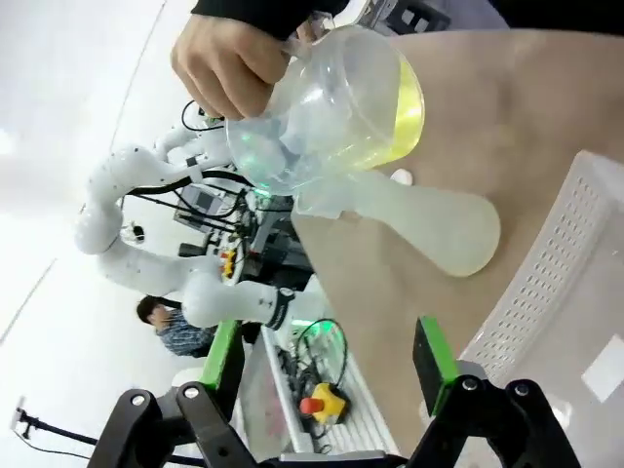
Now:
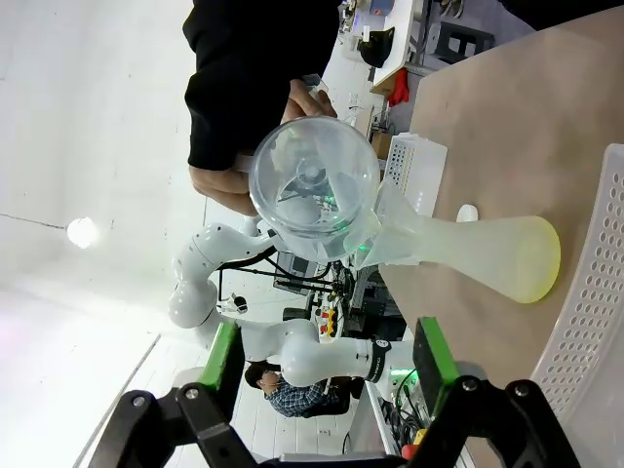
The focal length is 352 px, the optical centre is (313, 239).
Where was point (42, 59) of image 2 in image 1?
out of view
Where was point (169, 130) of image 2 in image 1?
[96, 44]
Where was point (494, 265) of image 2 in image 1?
[437, 235]
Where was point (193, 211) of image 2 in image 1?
[103, 129]
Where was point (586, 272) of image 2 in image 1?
[535, 259]
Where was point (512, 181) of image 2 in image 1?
[457, 158]
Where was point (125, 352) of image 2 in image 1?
[19, 275]
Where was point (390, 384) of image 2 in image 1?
[290, 333]
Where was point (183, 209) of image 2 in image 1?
[95, 128]
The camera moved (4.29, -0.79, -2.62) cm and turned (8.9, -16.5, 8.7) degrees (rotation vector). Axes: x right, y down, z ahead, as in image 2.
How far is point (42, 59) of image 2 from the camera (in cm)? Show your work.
Match in image 1: out of view, so can't triangulate
Depth by eye ≈ 366.9 cm
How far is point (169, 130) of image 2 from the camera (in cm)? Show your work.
Match in image 1: (96, 44)
Lens distortion: too large to triangulate
Depth by eye ≈ 430.1 cm
